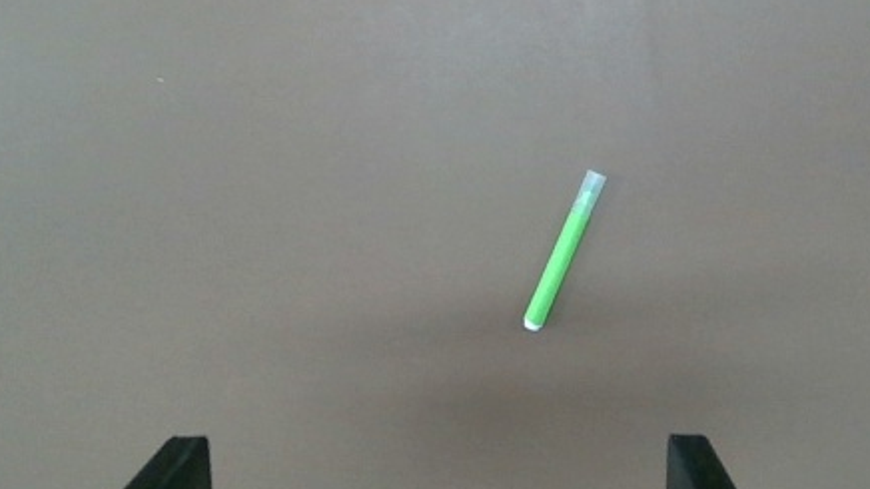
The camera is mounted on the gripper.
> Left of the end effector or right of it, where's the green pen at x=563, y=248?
right
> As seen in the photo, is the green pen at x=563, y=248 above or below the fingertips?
above
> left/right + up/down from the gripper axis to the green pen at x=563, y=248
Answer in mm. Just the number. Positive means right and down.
66, 42
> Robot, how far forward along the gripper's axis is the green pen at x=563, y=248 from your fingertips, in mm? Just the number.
424
